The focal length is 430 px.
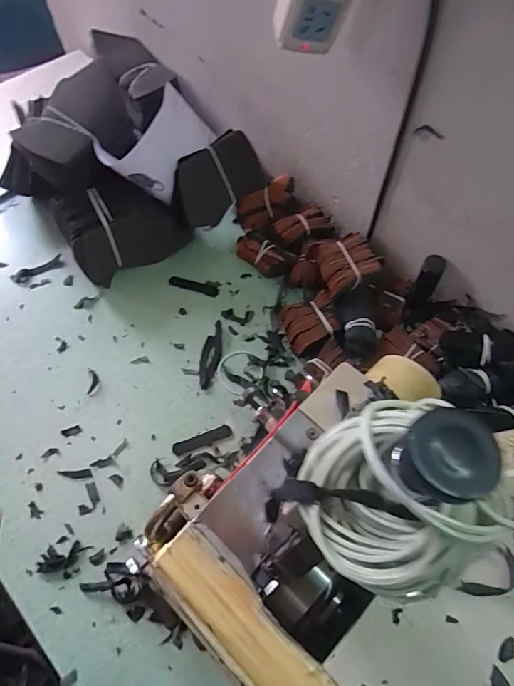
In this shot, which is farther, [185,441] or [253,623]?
[185,441]

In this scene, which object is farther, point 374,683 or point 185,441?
point 185,441

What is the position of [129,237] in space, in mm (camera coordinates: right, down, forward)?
(-154, -127, 525)

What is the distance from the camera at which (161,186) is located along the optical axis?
1.678 feet

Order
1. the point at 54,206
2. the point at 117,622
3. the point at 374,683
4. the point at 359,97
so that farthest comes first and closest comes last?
1. the point at 54,206
2. the point at 359,97
3. the point at 117,622
4. the point at 374,683

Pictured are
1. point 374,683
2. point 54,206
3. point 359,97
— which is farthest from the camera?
point 54,206

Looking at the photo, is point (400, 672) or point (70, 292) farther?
point (70, 292)

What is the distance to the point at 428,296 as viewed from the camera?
1.743 feet

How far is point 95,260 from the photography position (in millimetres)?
529

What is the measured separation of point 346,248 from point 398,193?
0.081m

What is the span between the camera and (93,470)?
1.463 ft

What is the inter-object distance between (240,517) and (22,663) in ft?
0.841

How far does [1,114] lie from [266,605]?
2.583ft

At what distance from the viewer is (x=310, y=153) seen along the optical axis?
53.7cm

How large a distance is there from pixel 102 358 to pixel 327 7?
40.3 centimetres

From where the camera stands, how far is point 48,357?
50.6cm

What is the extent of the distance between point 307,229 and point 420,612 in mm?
432

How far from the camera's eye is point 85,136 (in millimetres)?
497

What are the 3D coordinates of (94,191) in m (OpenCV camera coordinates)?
(-0.199, -0.185, 0.531)

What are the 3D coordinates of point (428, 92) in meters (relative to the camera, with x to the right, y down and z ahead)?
(0.148, -0.217, 0.388)

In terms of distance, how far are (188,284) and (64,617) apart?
382 millimetres

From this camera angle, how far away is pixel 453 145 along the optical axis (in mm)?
409

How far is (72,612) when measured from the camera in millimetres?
385
